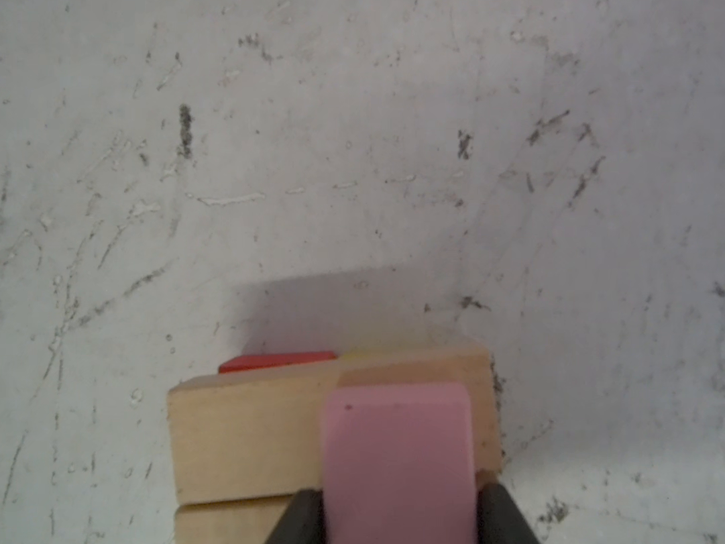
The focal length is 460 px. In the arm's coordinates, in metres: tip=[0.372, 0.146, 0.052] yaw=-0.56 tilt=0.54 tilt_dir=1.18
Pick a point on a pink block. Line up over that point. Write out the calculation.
Pink block: pixel (396, 432)
Where the gripper would land: (390, 509)
Offset right in the image ~ 0.002 m
Offset up in the image ~ 0.017 m
Image right, in the arm's axes = (cos(yaw), sin(yaw)) = (cos(-0.56), sin(-0.56)) = (0.847, -0.531)
Image up, in the arm's axes = (-sin(yaw), cos(yaw)) = (0.531, 0.847)
Move = offset right * image right + offset up * image up = 0.002 * (0.847, -0.531) + 0.017 * (0.531, 0.847) = (0.011, 0.013) m
Goal = tip + move = (0.372, 0.146) + (0.011, 0.013) = (0.383, 0.159) m
Length of the move = sqrt(0.011**2 + 0.013**2) = 0.017 m
Lined up before the move (within 0.02 m)? 0.017 < 0.02, so yes
